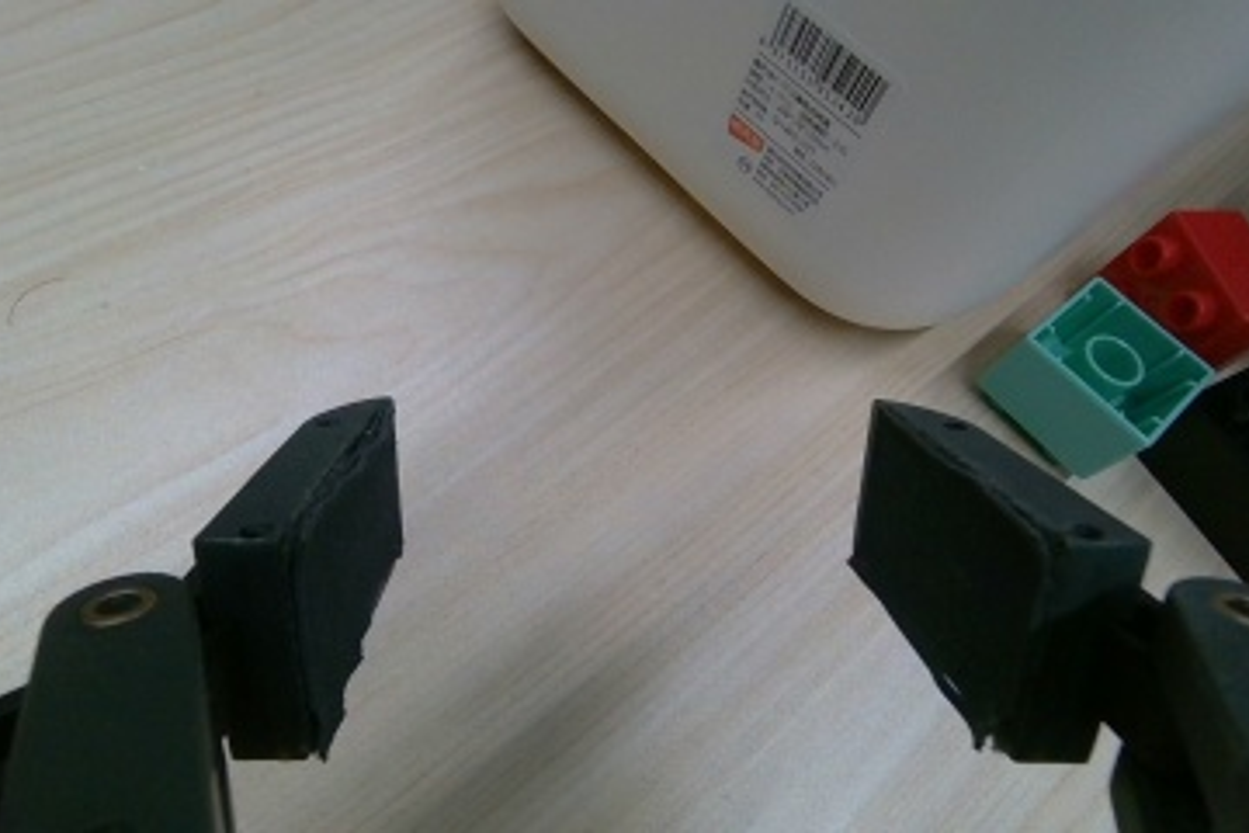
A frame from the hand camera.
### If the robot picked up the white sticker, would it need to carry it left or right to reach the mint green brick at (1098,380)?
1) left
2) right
2)

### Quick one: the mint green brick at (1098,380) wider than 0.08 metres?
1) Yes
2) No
2)

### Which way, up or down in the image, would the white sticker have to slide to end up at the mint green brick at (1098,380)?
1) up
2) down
2)

